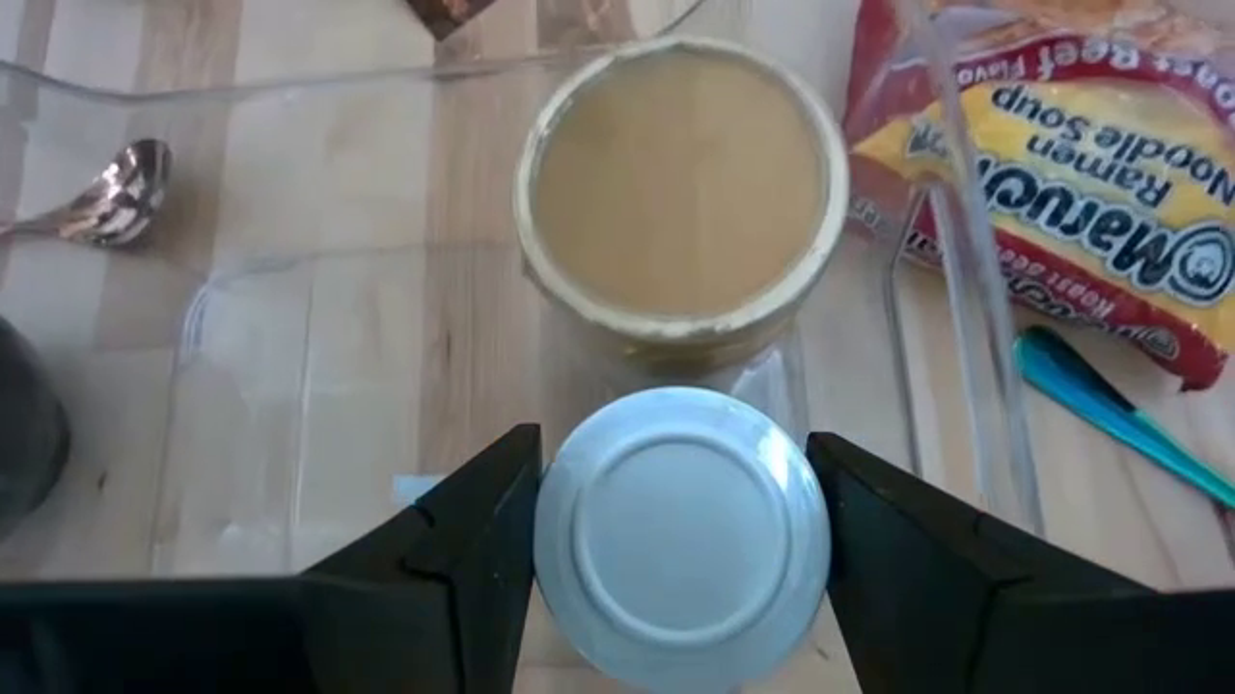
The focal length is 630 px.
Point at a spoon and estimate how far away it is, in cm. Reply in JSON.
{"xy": [1056, 369], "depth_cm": 20.4}
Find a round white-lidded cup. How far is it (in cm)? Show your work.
Location: (684, 536)
Opposite edges: (535, 539), (828, 539)
Apparent size = 828 - 535 = 293 px
Real size ≈ 4.2 cm
Depth = focal length × real size / apparent size = 630 × 4.2 / 293 = 9.0 cm
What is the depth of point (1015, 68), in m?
0.188
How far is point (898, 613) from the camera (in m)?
0.075
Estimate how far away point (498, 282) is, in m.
0.233
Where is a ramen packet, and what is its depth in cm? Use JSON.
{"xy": [1095, 80], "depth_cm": 18.0}
